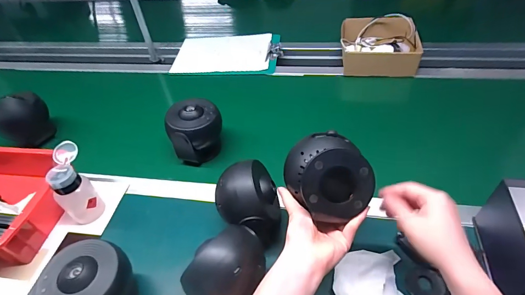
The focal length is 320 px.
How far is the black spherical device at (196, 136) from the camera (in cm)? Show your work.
Edge pixels: (193, 98), (193, 165)
Real size ≈ 14.8 cm
Size in the image = 165 − 98 = 67 px
Depth = focal length × real size ÷ size in the image = 320 × 14.8 ÷ 67 = 70.7 cm
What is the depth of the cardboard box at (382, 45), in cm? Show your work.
Edge pixels: (341, 45), (422, 45)
Real size ≈ 23.3 cm
Size in the image = 422 − 341 = 81 px
Depth = focal length × real size ÷ size in the image = 320 × 23.3 ÷ 81 = 92.0 cm
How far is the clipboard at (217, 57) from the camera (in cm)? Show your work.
Edge pixels: (175, 59), (277, 58)
Real size ≈ 33.2 cm
Size in the image = √((277 − 175)² + (59 − 58)²) = 102 px
Depth = focal length × real size ÷ size in the image = 320 × 33.2 ÷ 102 = 104.2 cm
